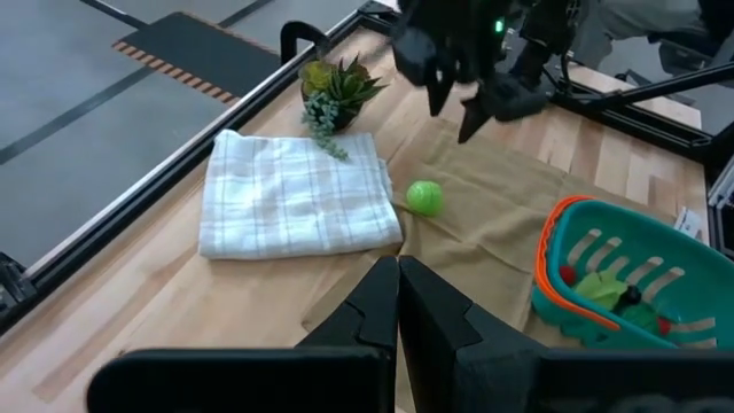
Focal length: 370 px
Input: What's the white towel at column 296, row 204's width?
Output: About 249mm across.
Input: How wide is the small lime-green ball at column 424, row 196, so I know how far to open the claw?
Output: Maybe 50mm.
Input: In the actual world, the small lime-green ball at column 424, row 196 is how far from the tan cloth at column 475, row 244?
Output: About 95mm, straight-line.
